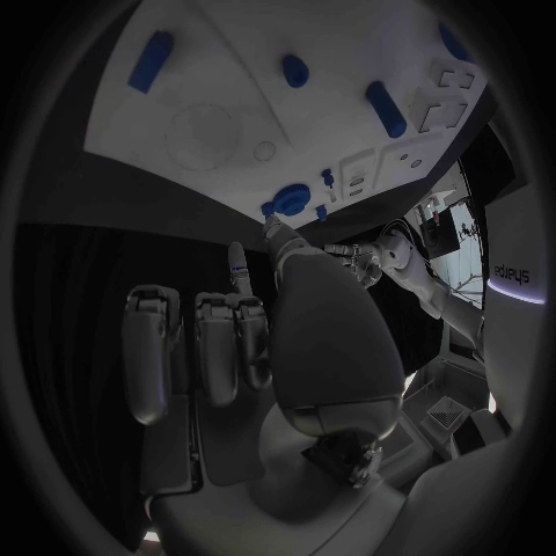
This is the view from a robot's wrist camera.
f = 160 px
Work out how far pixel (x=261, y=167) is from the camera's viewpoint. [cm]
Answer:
~16.1 centimeters
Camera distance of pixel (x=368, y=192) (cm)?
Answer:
~27.4 centimeters
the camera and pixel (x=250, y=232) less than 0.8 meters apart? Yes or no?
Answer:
Yes
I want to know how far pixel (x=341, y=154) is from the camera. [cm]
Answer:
~16.5 centimeters
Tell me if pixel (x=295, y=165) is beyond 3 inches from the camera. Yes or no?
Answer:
Yes
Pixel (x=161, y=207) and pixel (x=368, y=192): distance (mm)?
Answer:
~370 millimeters
